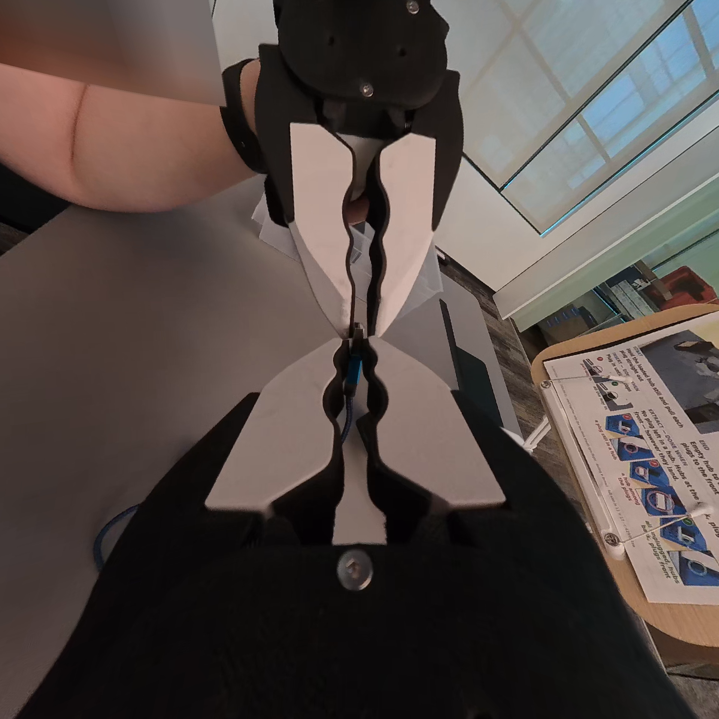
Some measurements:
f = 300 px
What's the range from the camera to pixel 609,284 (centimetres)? about 305.5 cm
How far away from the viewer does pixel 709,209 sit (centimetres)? about 244.8 cm
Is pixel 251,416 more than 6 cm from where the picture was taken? yep
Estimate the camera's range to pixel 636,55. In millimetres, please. about 2104 mm
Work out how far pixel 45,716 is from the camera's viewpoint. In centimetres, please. about 3.9 cm
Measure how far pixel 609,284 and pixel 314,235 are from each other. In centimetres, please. about 394.5 cm
